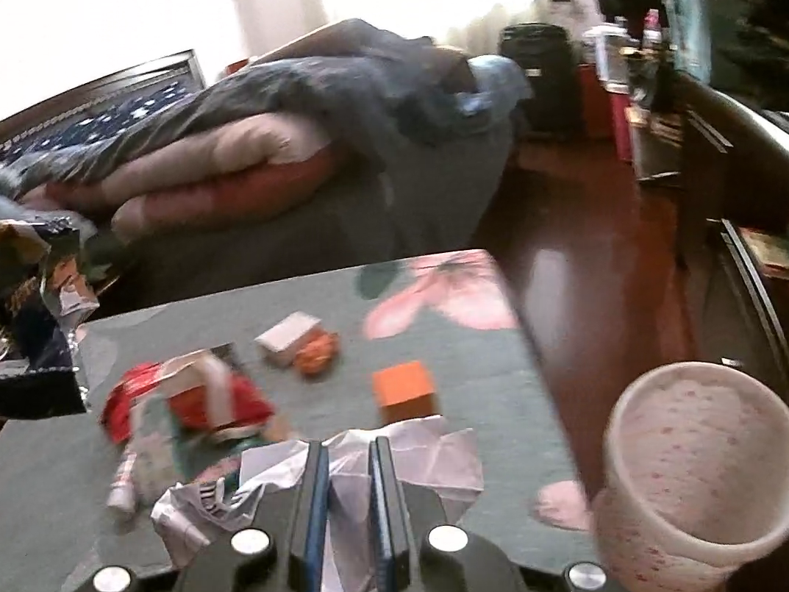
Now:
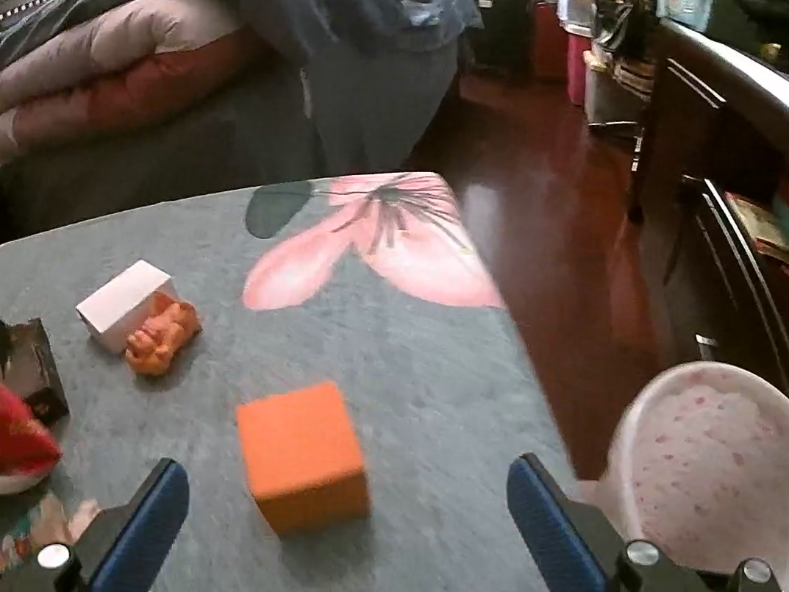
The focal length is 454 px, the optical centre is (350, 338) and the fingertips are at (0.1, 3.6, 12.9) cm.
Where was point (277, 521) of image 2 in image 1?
[395, 416]
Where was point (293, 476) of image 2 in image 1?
[402, 397]
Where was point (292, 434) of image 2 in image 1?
[400, 381]
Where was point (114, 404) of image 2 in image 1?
[288, 391]
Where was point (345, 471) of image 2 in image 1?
[426, 393]
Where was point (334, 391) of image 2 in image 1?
[420, 363]
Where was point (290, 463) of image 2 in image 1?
[400, 391]
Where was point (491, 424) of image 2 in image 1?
[507, 385]
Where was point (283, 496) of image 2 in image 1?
[398, 404]
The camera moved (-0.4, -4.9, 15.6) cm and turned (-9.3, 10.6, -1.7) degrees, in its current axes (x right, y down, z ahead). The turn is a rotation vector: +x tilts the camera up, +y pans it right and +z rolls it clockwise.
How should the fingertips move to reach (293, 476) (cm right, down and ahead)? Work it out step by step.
Match in image 1: (402, 397)
Lens distortion: small
Corrected for the turn = (402, 397) rotated by (9.3, -10.6, 1.7) degrees = (317, 323)
Disparity in y = 323 − 476 = -153 px
Pixels from centre = 323 − 338 = -15 px
Depth = (focal length × move down − pixels from centre × move ahead) ÷ disparity = (454 × (-4.9) − (-15) × 15.6) ÷ (-153) = (-2224.6 − (-234)) ÷ (-153) = -1990.6 ÷ (-153) = 13.0 cm
Right of the camera ≈ -1.7 cm
Down from the camera ≈ 4.1 cm
From the fingertips = (right, down, depth) − fingertips = (-1.7, 4.1, 13.0) − (0.1, 3.6, 12.9) = (-1.8, 0.5, 0.1) cm
Between the fingers? yes
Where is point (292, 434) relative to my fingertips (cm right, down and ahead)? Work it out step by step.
Match in image 1: (400, 381)
Lens distortion: small
Corrected for the turn = (400, 381) rotated by (9.3, -10.6, 1.7) degrees = (315, 307)
Disparity in y = 307 − 434 = -127 px
Pixels from centre = 307 − 338 = -31 px
Depth = (focal length × move down − pixels from centre × move ahead) ÷ disparity = (454 × (-4.9) − (-31) × 15.6) ÷ (-127) = (-2224.6 − (-483.6)) ÷ (-127) = -1741 ÷ (-127) = 13.7 cm
Right of the camera = (x − centre x) × depth ÷ focal length = (292 − 350) × 13.7 ÷ 454 = -1.8 cm
Down from the camera = (y − centre y) × depth ÷ focal length = (434 − 338) × 13.7 ÷ 454 = 2.9 cm
From the fingertips = (right, down, depth) − fingertips = (-1.8, 2.9, 13.7) − (0.1, 3.6, 12.9) = (-1.9, -0.7, 0.8) cm
Between the fingers? maybe
